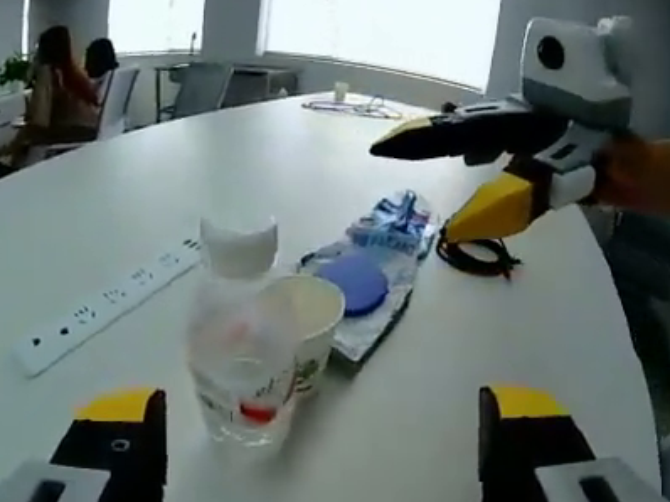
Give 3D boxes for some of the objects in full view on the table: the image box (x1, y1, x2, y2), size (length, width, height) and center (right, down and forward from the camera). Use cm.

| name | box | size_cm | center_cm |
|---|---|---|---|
| clear plastic bottle | [187, 219, 298, 451] | [5.4, 2.3, 17.6] | [-4.8, 7.3, 17.6] |

